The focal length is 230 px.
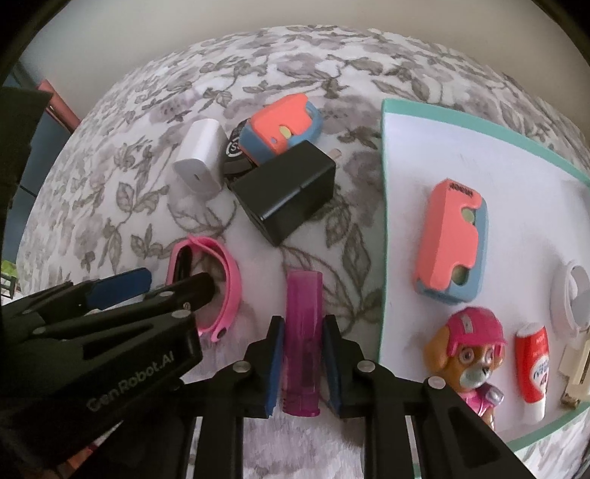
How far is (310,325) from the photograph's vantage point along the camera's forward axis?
110 mm

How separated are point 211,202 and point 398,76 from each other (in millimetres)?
225

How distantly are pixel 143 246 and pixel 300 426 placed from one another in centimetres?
17.6

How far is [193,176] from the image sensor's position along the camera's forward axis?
0.488 ft

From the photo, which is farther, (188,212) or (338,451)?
(188,212)

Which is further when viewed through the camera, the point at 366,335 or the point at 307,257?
the point at 307,257

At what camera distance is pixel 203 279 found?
0.129 metres

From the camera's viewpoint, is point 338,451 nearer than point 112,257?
Yes

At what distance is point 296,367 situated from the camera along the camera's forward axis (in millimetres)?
104

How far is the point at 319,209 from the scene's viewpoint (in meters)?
0.147

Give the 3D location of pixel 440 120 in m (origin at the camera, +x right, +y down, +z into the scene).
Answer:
(0.109, -0.095, 0.136)

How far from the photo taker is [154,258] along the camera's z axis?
0.158 m

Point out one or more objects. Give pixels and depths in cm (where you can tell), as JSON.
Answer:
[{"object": "white ring holder", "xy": [577, 294]}, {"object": "small red-and-white tube", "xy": [531, 369]}, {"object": "teal-rimmed white tray", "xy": [402, 222], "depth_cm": 13.2}, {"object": "cream plug", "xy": [578, 369]}, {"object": "magenta translucent tube", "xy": [302, 335], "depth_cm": 10.8}]

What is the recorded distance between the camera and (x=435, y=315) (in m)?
0.108

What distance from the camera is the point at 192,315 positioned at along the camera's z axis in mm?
72

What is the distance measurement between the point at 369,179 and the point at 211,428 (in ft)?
0.516

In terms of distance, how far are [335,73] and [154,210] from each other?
0.226 m

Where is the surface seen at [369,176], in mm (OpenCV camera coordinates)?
(50, -44, 150)
